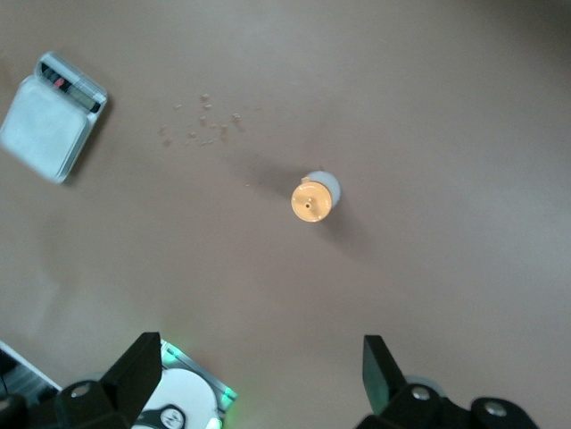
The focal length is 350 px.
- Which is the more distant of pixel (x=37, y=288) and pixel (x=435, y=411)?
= pixel (x=37, y=288)
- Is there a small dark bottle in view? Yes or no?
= no
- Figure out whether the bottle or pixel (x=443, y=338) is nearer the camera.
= bottle
